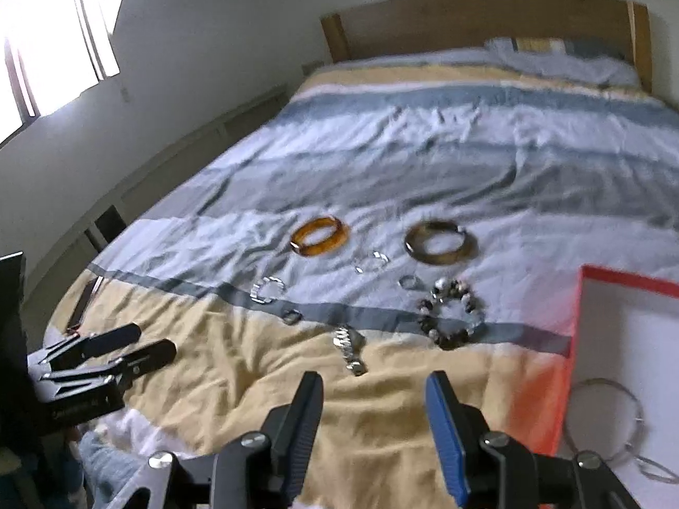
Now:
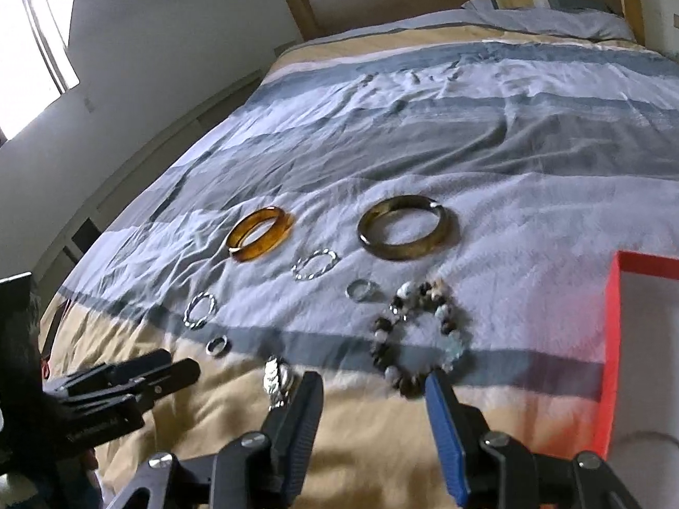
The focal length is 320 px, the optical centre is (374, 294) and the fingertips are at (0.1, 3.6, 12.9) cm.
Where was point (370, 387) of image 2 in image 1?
[418, 342]
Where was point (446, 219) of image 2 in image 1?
[468, 240]
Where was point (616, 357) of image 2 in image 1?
[578, 333]
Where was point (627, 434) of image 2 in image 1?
[587, 380]
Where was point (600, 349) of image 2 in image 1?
[570, 328]
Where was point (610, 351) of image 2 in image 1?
[576, 330]
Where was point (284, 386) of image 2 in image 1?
[353, 343]
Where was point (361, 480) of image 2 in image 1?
[415, 398]
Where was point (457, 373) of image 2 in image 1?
[476, 334]
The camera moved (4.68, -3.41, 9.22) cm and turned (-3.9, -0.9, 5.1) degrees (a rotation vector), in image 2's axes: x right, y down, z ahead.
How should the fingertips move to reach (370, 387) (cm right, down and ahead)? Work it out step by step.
Match in image 1: (418, 342)
Lens distortion: small
Corrected for the turn = (418, 342) rotated by (3.9, 0.9, -5.1) degrees = (426, 316)
Disparity in y = 316 - 387 = -71 px
Pixels from centre = 316 - 294 = 22 px
Depth = (focal length · move down - pixels from centre · move ahead) / disparity = (320 · (-3.41) - 22 · 9.22) / (-71) = (-1091.2 - 202.84) / (-71) = -1294.04 / (-71) = 18.2 cm
Right of the camera = (x - centre x) · depth / focal length = (370 - 374) · 18.2 / 320 = -0.2 cm
Down from the camera = (y - centre y) · depth / focal length = (387 - 294) · 18.2 / 320 = 5.3 cm
Offset = (right, down, depth) - fingertips = (-0.2, 5.3, 18.2) - (0.1, 3.6, 12.9) = (-0.3, 1.7, 5.3) cm
Between the fingers? no
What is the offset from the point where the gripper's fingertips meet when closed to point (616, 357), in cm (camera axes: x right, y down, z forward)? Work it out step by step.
Match in image 1: (578, 333)
Lens distortion: too large to triangulate
Depth ≈ 11.2 cm
Right of the camera ≈ 10.9 cm
Down from the camera ≈ 2.8 cm
Offset = (right, down, depth) - fingertips = (10.9, 2.8, 11.2) - (0.1, 3.6, 12.9) = (10.8, -0.8, -1.7) cm
Between the fingers? no
